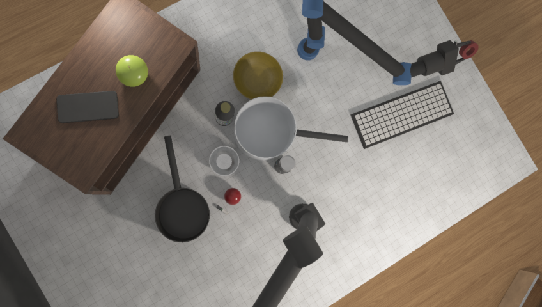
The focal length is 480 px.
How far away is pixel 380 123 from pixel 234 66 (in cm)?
54.3

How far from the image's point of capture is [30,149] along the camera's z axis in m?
1.257

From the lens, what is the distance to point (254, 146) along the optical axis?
1.633 m

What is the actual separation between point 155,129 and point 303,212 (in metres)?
0.562

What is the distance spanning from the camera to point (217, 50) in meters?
1.652

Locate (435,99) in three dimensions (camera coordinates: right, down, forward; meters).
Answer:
(0.588, -0.193, 1.711)

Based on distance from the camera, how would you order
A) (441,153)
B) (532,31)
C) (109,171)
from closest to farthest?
1. (109,171)
2. (441,153)
3. (532,31)

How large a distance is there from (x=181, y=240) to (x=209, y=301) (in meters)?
0.233

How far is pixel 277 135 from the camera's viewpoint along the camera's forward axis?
64.77 inches

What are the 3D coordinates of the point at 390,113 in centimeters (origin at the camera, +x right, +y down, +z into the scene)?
(42.3, -14.1, 169.0)

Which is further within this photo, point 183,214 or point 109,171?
point 183,214

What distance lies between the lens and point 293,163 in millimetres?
1511

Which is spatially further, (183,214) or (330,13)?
(183,214)

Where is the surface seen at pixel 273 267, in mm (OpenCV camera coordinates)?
(10, 383, 1608)

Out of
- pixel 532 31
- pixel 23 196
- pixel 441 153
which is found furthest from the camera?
pixel 532 31

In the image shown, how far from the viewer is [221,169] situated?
1611 mm

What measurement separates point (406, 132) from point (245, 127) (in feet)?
1.864

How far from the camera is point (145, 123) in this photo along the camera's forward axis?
4.735 feet

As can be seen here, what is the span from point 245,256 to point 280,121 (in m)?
0.473

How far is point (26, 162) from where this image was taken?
1546mm

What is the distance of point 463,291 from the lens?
239.4cm

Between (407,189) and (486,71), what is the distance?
3.908 feet

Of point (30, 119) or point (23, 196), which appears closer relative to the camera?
point (30, 119)
